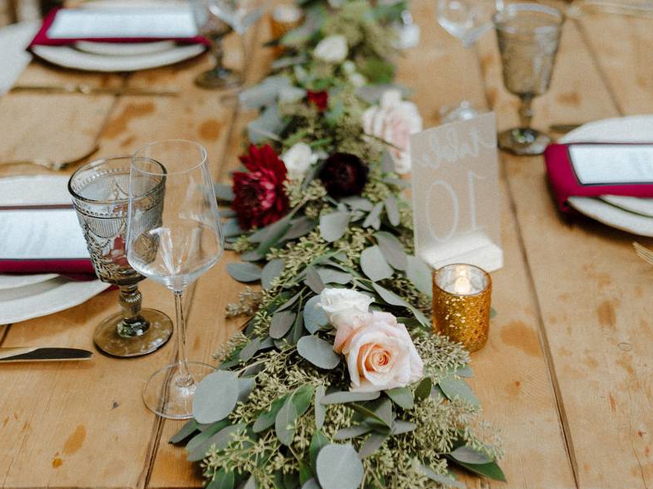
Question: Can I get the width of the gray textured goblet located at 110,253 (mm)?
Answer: 74 mm

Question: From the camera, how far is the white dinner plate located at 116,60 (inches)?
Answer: 63.9 in

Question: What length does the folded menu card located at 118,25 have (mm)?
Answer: 214 mm

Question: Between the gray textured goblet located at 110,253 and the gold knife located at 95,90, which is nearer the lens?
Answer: The gray textured goblet

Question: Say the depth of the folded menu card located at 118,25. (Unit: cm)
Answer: 166.1 cm

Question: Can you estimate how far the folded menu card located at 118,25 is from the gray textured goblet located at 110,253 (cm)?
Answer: 63.3 cm

